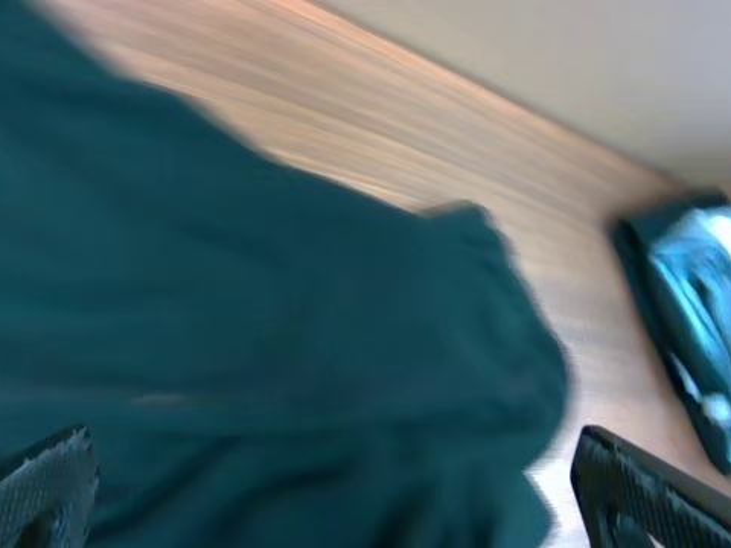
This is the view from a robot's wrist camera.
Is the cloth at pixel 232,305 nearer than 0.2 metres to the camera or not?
no

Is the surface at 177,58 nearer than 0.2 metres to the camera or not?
no

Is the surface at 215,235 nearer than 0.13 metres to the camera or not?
no

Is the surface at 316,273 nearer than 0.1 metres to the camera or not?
no

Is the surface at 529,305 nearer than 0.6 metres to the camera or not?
yes

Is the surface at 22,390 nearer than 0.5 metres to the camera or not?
yes

